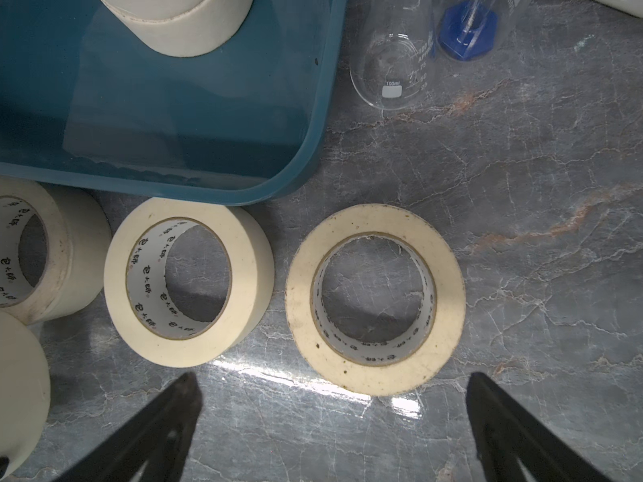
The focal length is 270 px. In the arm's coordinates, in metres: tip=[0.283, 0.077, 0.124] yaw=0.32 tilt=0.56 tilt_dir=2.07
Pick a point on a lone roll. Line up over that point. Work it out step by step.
Lone roll: at (375, 298)
Going straight down, the gripper lands at: (348, 317)
Gap right in the image ~ 0.020 m
Gap up in the image ~ 0.015 m
Image right, in the arm's axes = (cos(yaw), sin(yaw)) = (cos(0.32), sin(0.32)) = (0.949, 0.315)
Image up, in the arm's axes = (-sin(yaw), cos(yaw)) = (-0.315, 0.949)
Move = gap right * image right + gap up * image up = 0.020 * (0.949, 0.315) + 0.015 * (-0.315, 0.949) = (0.014, 0.021) m
Goal = tip + move = (0.283, 0.077) + (0.014, 0.021) = (0.297, 0.098) m
Distance to move = sqrt(0.014**2 + 0.021**2) = 0.025 m
Already lined up (within 0.02 m)? 0.025 >= 0.02, so no
